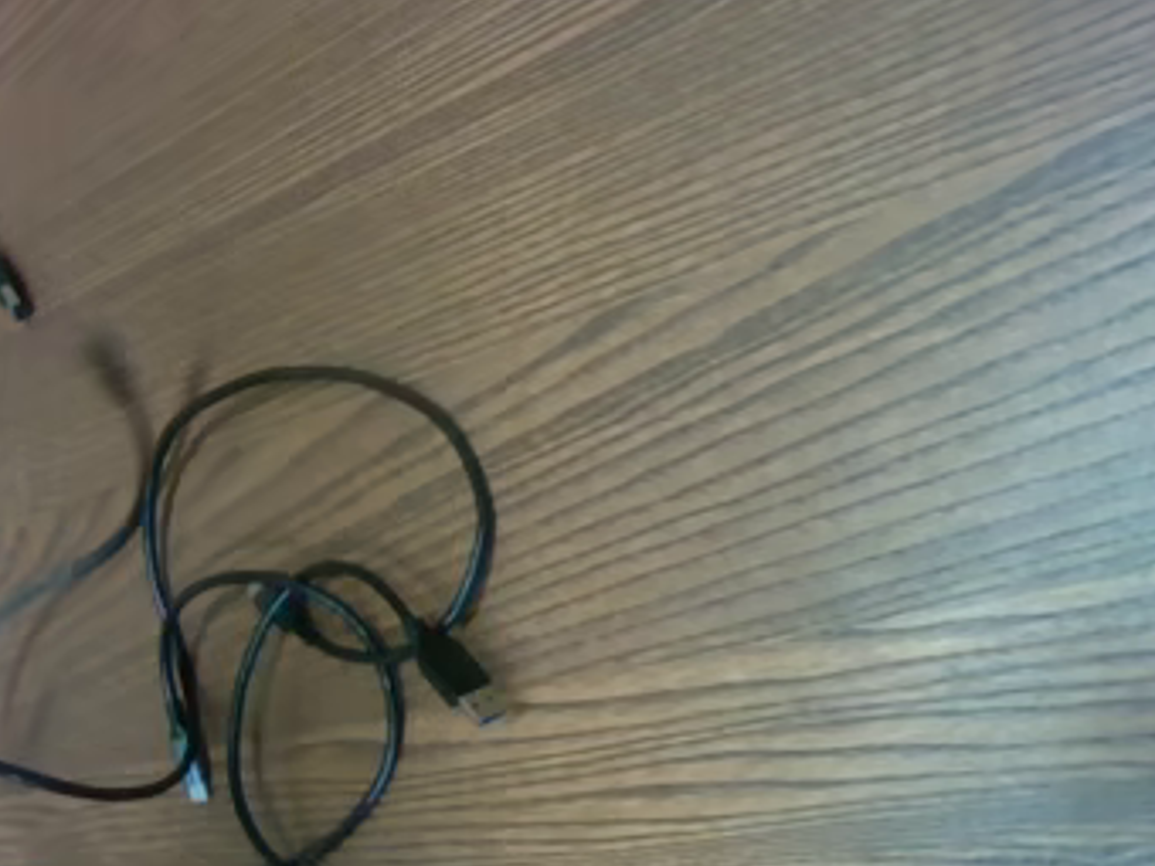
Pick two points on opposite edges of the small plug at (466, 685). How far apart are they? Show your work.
True size ≈ 4.3 cm
Opposite edges: (418, 637), (500, 719)
Apparent size = √((500 - 418)² + (719 - 637)²) = 116 px
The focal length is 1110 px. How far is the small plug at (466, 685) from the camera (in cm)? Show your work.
Distance from the camera = focal length · true size / apparent size = 1110 · 4.3 / 116 = 41.1 cm
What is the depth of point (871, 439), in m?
0.333
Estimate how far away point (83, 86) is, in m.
0.485
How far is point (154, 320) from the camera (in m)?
0.468
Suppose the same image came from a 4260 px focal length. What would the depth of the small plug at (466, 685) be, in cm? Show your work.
Distance from the camera = focal length · true size / apparent size = 4260 · 4.3 / 116 = 157.9 cm
